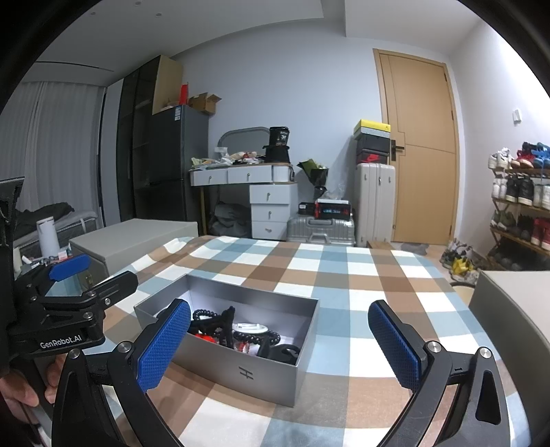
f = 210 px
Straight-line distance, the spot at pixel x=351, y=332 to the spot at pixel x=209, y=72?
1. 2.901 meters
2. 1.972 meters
1. 2.901 meters
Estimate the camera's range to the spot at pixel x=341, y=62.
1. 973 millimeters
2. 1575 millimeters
2. 1575 millimeters
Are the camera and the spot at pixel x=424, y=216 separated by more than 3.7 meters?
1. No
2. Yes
1. No
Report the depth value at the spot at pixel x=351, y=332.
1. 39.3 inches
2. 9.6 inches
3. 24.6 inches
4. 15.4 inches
2. 9.6 inches
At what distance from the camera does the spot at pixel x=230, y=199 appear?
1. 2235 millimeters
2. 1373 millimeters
1. 2235 millimeters
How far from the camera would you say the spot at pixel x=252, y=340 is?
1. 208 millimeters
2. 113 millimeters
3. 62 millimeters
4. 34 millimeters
1. 208 millimeters
